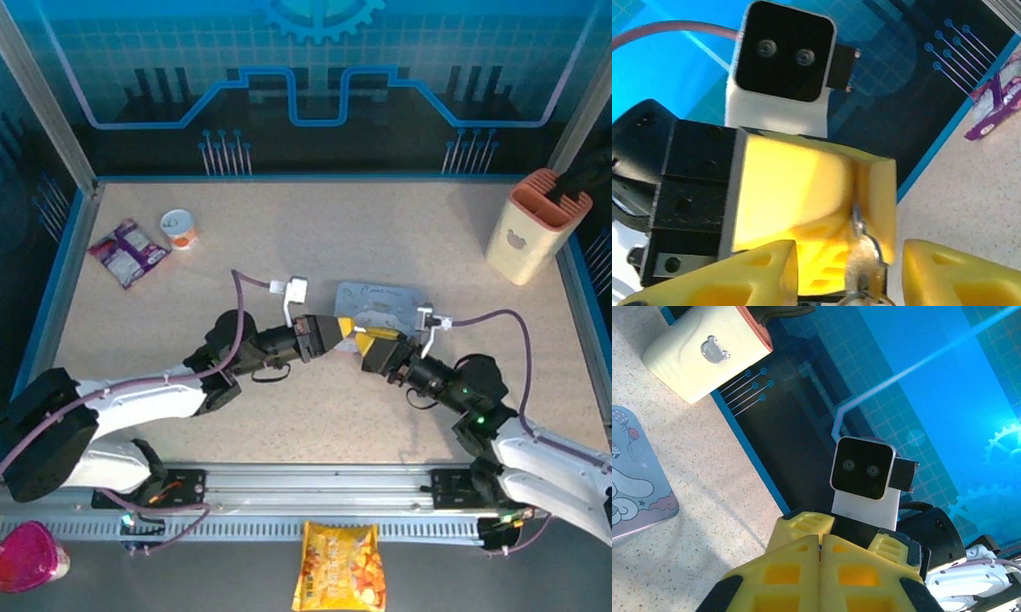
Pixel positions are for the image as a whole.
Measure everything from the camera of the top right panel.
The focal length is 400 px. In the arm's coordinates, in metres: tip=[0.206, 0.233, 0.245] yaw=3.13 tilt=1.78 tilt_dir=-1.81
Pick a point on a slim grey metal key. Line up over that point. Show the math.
Slim grey metal key: pixel (868, 255)
Spot straight below the gripper: (857, 265)
Error right in the picture ≈ 0.004 m
Error up in the picture ≈ 0.000 m
Picture right, in the arm's axes = (cos(yaw), sin(yaw)) = (cos(3.13), sin(3.13)) = (-1.000, 0.012)
Picture up, in the arm's axes = (-sin(yaw), cos(yaw)) = (-0.012, -1.000)
Move = error right · picture right + error up · picture up = 0.004 · (-1.000, 0.012) + 0.000 · (-0.012, -1.000) = (-0.004, 0.000) m
Target = tip + move = (0.206, 0.233) + (-0.004, 0.000) = (0.202, 0.233) m
Distance to move = √((-0.004)² + 0.000²) = 0.004 m
Lined up before the move (within 0.02 m)? 0.004 < 0.02, so yes
